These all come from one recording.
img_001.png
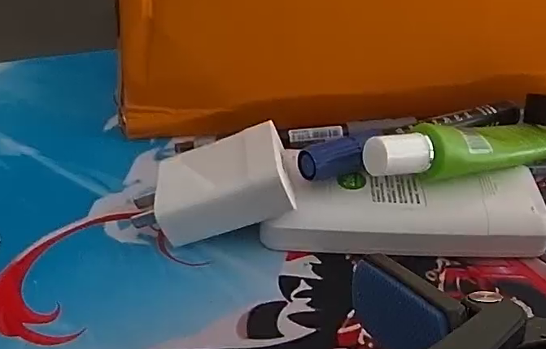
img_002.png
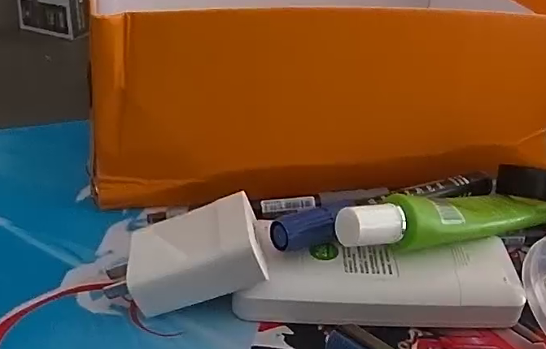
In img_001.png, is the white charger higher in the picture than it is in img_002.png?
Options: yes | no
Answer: yes
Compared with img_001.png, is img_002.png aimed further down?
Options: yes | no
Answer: no
